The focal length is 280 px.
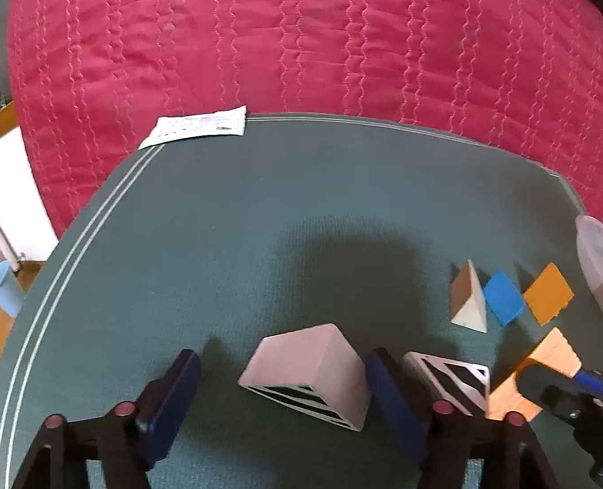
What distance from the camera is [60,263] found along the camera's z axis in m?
0.159

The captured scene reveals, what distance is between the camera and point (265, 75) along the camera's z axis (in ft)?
1.221

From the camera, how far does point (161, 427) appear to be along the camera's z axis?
0.061 metres

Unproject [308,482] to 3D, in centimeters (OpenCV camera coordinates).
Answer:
(0.5, 9.6, 8.1)

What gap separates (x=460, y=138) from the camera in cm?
41.0

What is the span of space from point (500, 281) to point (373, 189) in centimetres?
13.9

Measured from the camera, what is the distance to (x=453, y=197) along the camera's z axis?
0.250 metres

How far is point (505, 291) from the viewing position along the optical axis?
13.7 cm

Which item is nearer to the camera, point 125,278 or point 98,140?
point 125,278

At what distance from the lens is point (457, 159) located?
32.9 cm

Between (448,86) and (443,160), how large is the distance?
0.631ft

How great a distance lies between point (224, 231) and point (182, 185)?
0.288 feet

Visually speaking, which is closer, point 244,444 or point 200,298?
point 244,444

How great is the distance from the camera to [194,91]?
37.6cm

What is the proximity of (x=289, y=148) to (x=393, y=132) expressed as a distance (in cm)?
17.6

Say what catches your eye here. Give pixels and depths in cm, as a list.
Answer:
- white striped wedge (310,378): 8.6 cm
- green mat (239,234): 18.9 cm

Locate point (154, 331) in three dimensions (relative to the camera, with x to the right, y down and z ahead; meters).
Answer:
(-0.080, 0.046, 0.129)

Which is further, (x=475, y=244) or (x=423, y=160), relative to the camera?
(x=423, y=160)
